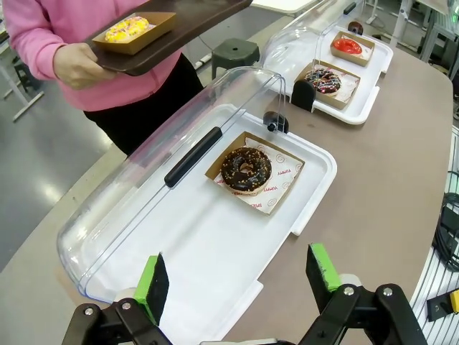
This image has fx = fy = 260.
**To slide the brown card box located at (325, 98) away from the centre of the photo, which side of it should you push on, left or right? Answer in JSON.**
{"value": "left"}

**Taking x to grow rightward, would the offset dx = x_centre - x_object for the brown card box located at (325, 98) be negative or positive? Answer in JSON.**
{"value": "negative"}

